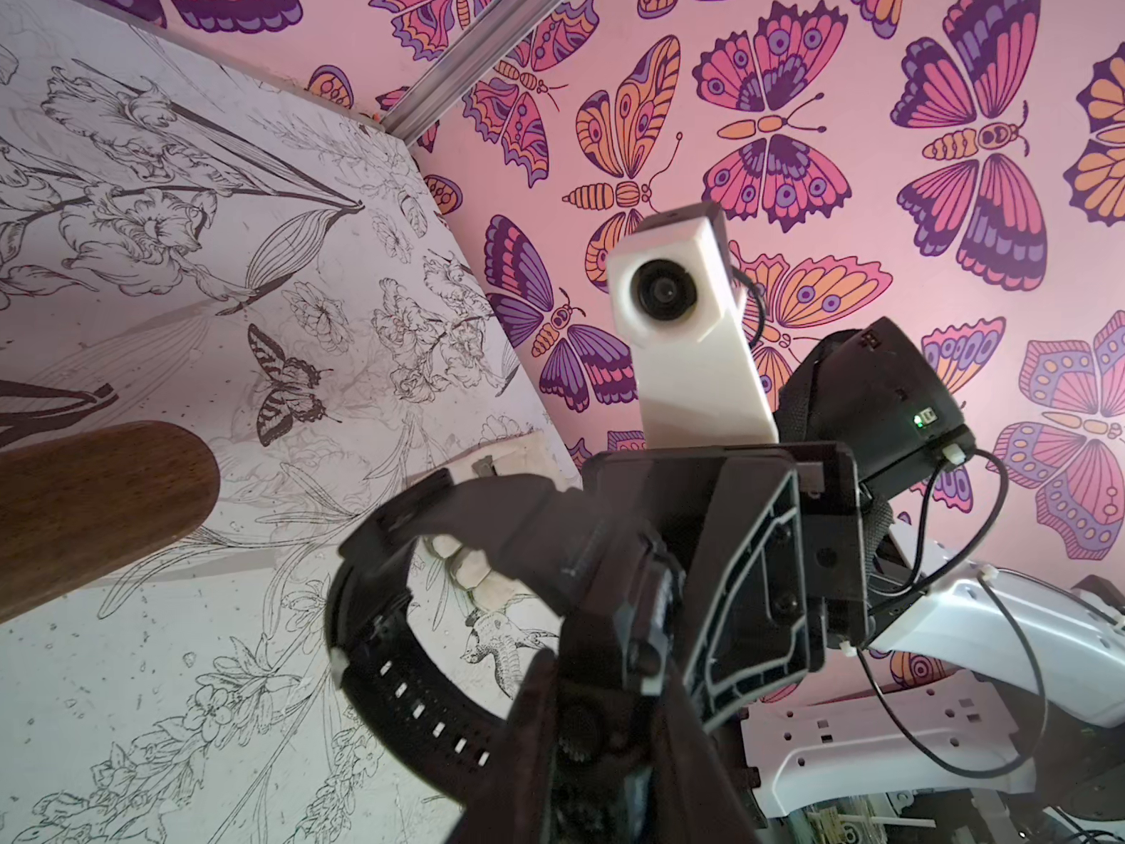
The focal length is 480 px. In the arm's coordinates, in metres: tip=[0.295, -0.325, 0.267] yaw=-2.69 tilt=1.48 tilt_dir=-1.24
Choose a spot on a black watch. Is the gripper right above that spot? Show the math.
Black watch: at (394, 692)
Spot straight below the gripper: (412, 754)
Error right in the picture: about -0.010 m
Error up in the picture: about 0.010 m
Picture right, in the arm's axes = (cos(yaw), sin(yaw)) = (cos(-2.69), sin(-2.69)) = (-0.900, -0.436)
Picture up, in the arm's axes = (-sin(yaw), cos(yaw)) = (0.436, -0.900)
Move = error right * picture right + error up * picture up = -0.010 * (-0.900, -0.436) + 0.010 * (0.436, -0.900) = (0.013, -0.005) m
Target = tip + move = (0.295, -0.325) + (0.013, -0.005) = (0.308, -0.330) m
Length of the move = sqrt(0.013^2 + (-0.005)^2) = 0.014 m
Lined up (within 0.02 m)? 0.014 < 0.02, so yes
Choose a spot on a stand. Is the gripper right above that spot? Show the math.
Stand: at (70, 523)
Spot straight below the gripper: (412, 754)
Error right in the picture: about -0.082 m
Error up in the picture: about 0.067 m
Picture right, in the arm's axes = (cos(yaw), sin(yaw)) = (cos(-2.69), sin(-2.69)) = (-0.900, -0.436)
Picture up, in the arm's axes = (-sin(yaw), cos(yaw)) = (0.436, -0.900)
Move = error right * picture right + error up * picture up = -0.082 * (-0.900, -0.436) + 0.067 * (0.436, -0.900) = (0.103, -0.025) m
Target = tip + move = (0.295, -0.325) + (0.103, -0.025) = (0.398, -0.350) m
Length of the move = sqrt(0.103^2 + (-0.025)^2) = 0.106 m
Lined up (within 0.02 m)? 0.106 >= 0.02, so no
